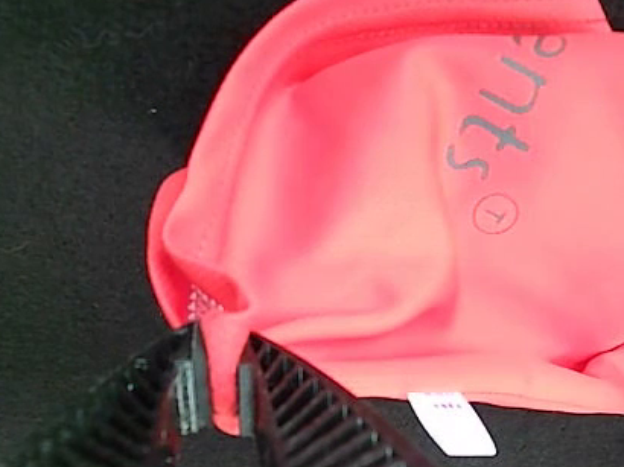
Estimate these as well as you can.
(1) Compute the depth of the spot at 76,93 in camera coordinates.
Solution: 18.7 cm.
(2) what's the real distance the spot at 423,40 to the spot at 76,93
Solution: 9.3 cm.
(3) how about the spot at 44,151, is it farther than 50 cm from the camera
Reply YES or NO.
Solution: NO.
